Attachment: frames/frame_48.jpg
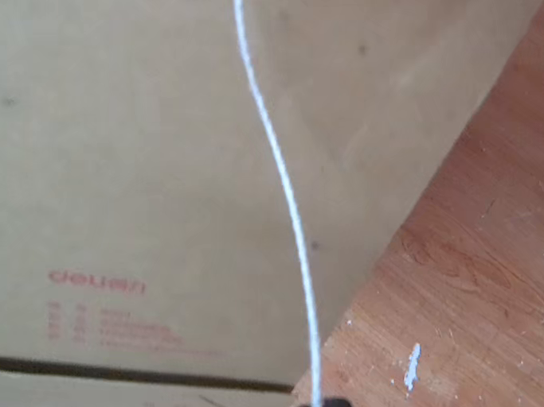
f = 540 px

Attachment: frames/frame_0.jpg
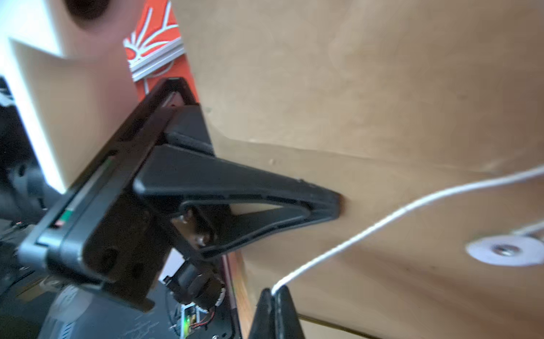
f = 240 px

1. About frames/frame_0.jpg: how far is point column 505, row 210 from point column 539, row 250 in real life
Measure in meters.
0.028 m
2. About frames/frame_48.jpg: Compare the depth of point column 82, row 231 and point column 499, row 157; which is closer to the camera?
Point column 82, row 231
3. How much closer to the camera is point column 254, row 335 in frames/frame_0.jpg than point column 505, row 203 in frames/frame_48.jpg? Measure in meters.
0.330 m
